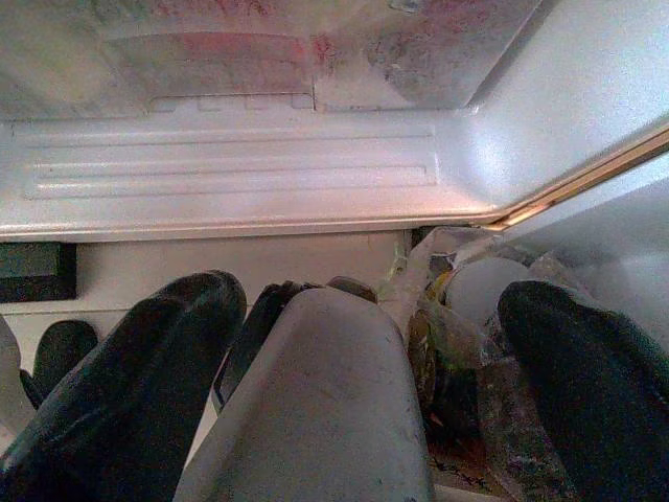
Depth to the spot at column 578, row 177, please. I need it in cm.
About 32.6 centimetres.
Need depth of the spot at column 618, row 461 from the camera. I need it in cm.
About 6.7 centimetres.
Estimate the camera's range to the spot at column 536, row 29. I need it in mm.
About 336 millimetres.
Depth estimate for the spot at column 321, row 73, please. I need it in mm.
About 396 millimetres.
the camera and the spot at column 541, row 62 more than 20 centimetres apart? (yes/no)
Yes.
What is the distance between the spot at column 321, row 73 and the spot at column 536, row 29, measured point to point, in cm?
About 18.5 centimetres.
